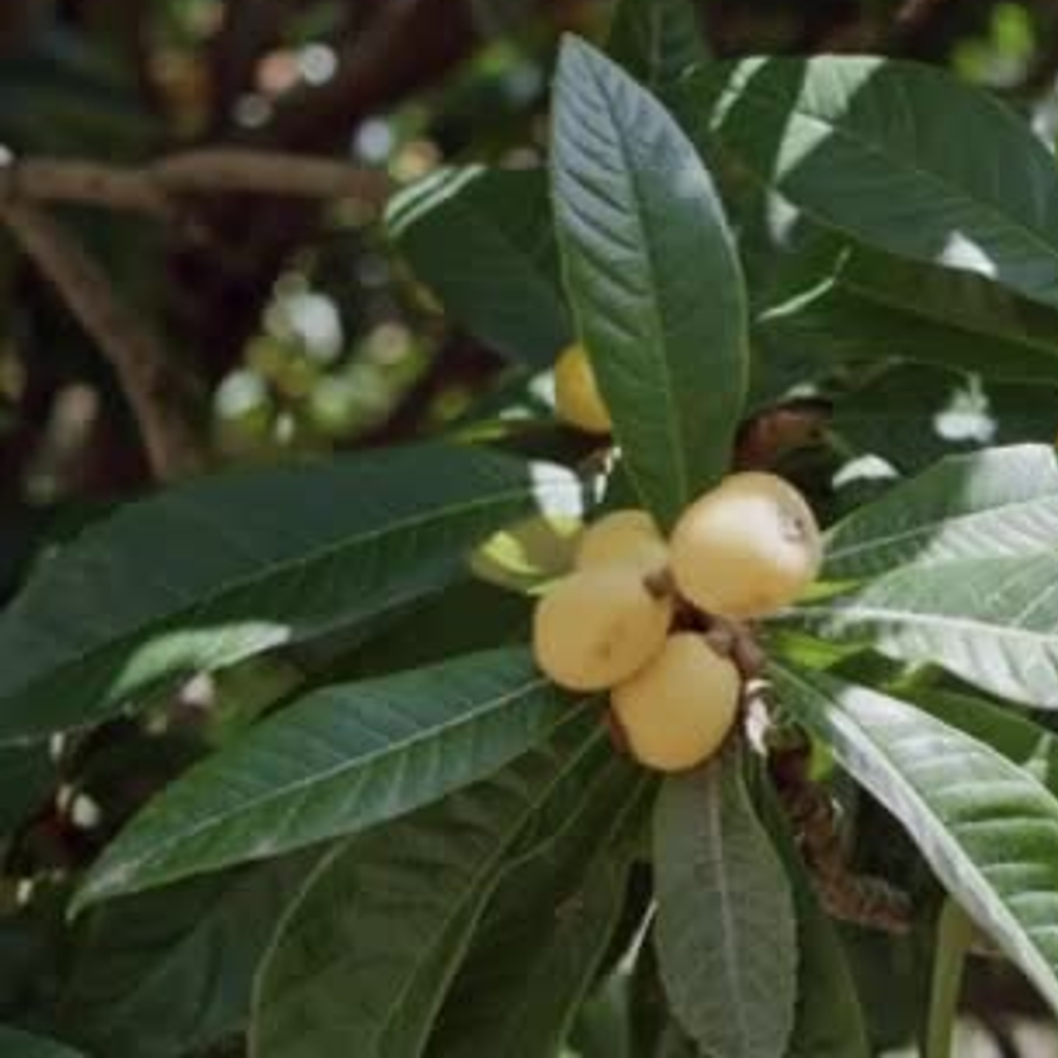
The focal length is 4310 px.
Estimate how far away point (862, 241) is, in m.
1.21
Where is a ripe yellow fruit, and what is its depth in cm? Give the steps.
Position in the image: (744, 546)
Edges: (681, 594), (803, 504)
Size in the image = sqrt((803 - 681)^2 + (594 - 504)^2) = 152 px
Actual size: about 3.7 cm
Distance from the camera = focal length * actual size / size in the image = 4310 * 3.7 / 152 = 104.9 cm
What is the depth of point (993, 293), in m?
1.26
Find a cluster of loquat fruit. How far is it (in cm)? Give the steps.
Position in the image: (671, 601)
Edges: (584, 355), (653, 768)
Size in the image = sqrt((653 - 584)^2 + (768 - 355)^2) = 419 px
Actual size: about 10.4 cm
Distance from the camera = focal length * actual size / size in the image = 4310 * 10.4 / 419 = 107.0 cm
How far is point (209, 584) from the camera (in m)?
1.18
